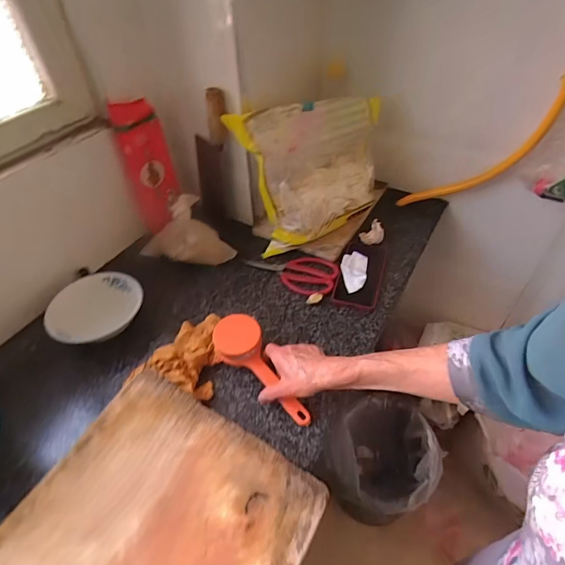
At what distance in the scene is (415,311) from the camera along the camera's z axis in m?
1.223

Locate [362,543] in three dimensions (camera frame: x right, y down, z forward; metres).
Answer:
(0.222, 0.723, 1.090)

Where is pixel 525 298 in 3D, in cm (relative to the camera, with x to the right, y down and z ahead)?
(59.3, 4.0, 96.2)

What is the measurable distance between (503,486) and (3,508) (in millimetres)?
1020

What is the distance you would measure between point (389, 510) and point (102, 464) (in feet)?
2.274

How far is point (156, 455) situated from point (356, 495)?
0.619 metres

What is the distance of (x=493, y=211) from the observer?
2.828ft

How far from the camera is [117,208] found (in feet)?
2.492

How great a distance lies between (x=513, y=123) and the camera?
31.48 inches

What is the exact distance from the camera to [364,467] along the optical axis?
3.545ft

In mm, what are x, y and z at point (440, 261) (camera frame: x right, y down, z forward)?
(443, -58, 1106)

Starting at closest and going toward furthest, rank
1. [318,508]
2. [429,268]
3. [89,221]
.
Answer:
[318,508] < [89,221] < [429,268]

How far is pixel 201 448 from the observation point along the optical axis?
480mm

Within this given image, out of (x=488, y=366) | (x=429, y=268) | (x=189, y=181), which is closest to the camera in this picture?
(x=488, y=366)

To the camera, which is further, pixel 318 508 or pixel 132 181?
pixel 132 181

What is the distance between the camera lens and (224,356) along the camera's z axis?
577 millimetres

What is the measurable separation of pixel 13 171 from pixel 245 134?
36.6cm

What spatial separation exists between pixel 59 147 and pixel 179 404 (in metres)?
0.466

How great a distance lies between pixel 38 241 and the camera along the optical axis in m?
0.685

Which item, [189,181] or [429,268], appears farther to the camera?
[429,268]

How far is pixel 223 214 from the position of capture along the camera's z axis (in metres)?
0.880

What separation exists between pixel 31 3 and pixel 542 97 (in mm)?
894

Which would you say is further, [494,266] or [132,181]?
[494,266]
